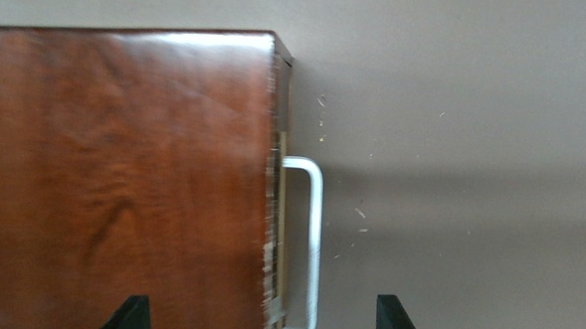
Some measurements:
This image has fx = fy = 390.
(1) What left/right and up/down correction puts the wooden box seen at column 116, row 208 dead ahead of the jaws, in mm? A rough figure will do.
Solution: Left 108 millimeters and up 21 millimeters
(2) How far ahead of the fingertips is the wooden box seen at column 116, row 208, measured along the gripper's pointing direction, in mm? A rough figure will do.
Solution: Around 104 millimeters
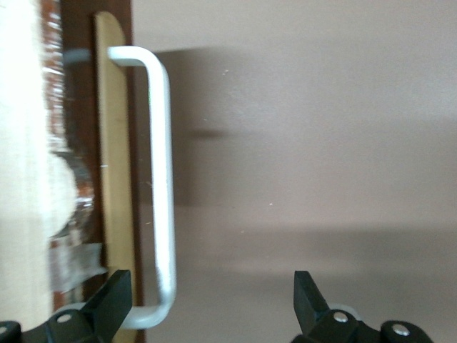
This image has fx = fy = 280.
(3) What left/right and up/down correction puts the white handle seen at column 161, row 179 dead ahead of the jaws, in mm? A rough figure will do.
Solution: Left 30 millimeters and up 59 millimeters
